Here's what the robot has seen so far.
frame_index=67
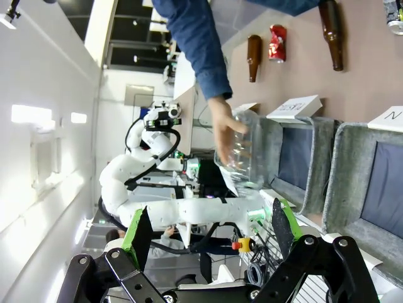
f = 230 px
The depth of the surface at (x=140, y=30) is 4.6 metres.
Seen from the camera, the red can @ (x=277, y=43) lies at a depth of 0.7 metres.
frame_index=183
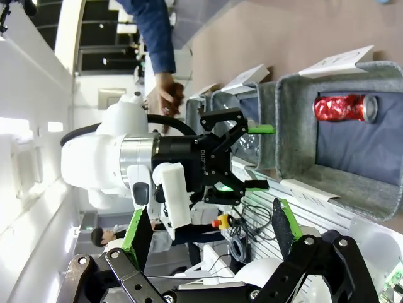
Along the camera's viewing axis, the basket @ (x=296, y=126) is 0.5 metres out.
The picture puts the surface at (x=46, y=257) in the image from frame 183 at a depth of 2.5 metres.
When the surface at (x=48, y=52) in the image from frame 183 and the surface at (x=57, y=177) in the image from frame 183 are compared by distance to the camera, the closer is the surface at (x=48, y=52) in the image from frame 183.
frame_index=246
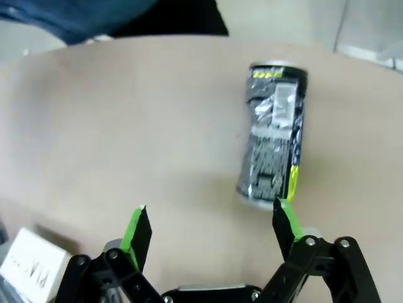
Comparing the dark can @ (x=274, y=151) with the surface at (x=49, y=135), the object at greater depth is the surface at (x=49, y=135).
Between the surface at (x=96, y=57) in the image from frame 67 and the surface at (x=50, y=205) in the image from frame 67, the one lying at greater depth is the surface at (x=96, y=57) in the image from frame 67.
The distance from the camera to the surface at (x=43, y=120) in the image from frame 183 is 3.1 metres.
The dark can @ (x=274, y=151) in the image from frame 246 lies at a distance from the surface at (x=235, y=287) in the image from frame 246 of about 0.1 metres.
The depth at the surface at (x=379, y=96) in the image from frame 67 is 0.4 metres.
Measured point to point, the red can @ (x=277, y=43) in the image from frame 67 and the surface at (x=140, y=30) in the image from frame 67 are 5.0 metres apart.
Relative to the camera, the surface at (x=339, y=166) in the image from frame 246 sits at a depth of 0.2 metres.
